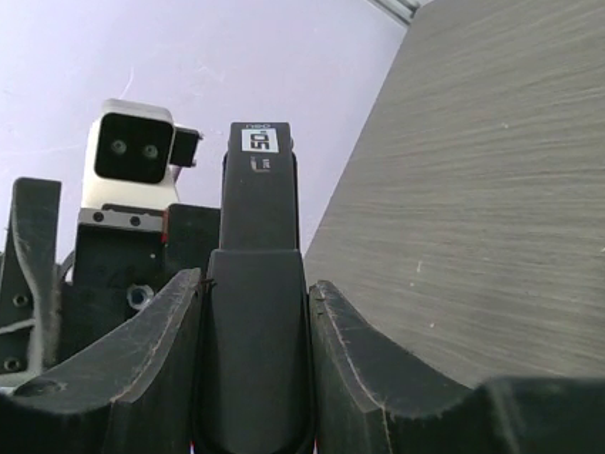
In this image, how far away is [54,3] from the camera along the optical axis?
2.167ft

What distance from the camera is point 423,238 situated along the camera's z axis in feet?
1.74

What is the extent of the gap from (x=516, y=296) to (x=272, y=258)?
0.973 ft

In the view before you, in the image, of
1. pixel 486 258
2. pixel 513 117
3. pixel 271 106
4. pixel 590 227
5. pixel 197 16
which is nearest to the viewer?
pixel 590 227

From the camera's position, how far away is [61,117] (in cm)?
67.2

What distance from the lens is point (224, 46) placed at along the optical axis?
74.7cm

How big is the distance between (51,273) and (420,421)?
0.24 metres

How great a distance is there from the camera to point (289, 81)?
788 mm

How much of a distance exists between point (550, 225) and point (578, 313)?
7.6cm

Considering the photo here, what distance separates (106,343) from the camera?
0.09m

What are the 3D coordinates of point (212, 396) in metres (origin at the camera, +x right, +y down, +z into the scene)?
(-0.021, 0.039, 0.127)

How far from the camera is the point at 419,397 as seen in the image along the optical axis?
72 millimetres

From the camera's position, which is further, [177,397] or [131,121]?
[131,121]

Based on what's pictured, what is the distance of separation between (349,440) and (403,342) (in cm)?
41.5

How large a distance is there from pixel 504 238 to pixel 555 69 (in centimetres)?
15.8

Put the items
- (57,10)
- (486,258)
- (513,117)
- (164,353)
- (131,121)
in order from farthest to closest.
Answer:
(57,10), (513,117), (486,258), (131,121), (164,353)

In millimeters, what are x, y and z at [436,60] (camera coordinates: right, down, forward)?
(159, -199, 675)

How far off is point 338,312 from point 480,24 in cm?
59.1

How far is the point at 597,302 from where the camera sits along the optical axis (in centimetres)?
34.8

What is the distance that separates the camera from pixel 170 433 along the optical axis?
0.328ft

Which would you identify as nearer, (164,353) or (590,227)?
(164,353)

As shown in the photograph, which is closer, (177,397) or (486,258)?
(177,397)

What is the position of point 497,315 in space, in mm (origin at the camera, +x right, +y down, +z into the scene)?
(139, 63, 409)
